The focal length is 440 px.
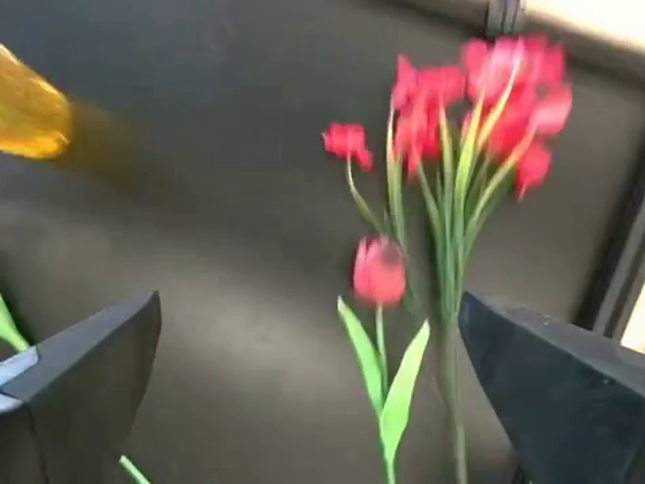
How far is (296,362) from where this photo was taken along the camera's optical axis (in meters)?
0.33

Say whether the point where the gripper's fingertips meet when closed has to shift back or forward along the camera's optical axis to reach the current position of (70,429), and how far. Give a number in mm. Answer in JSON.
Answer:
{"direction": "back", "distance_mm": 45}

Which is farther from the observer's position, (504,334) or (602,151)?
(602,151)

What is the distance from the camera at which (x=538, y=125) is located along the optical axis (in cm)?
32.4

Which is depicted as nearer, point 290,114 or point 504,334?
point 504,334

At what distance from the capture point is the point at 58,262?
33.4 centimetres

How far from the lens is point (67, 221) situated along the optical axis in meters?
0.34

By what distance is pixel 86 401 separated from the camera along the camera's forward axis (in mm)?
69

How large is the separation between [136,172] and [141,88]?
0.07 meters

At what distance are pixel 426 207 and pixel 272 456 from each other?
22.0 centimetres

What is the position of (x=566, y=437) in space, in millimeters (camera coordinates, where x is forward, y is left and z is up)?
(79, -41, -33)

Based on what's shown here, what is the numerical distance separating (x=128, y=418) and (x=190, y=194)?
27.1cm

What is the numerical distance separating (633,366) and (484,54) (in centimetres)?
31.4

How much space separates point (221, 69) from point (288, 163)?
9.3 cm

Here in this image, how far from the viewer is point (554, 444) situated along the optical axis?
82 mm

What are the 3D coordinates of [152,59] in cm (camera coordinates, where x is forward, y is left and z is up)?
(34.1, 13.8, 14.8)

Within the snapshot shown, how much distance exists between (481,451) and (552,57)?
28.8cm

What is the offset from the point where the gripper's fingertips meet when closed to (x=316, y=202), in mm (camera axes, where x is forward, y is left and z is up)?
(228, 5, 48)

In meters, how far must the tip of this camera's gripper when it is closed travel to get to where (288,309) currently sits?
0.23

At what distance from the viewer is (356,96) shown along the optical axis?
33.9 centimetres

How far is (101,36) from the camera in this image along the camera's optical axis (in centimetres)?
34.1

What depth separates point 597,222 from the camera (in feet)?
1.10

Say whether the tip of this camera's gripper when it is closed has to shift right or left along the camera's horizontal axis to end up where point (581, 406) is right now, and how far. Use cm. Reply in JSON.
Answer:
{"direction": "right", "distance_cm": 4.2}

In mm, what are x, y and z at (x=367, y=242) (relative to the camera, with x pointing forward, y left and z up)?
(330, -32, 0)
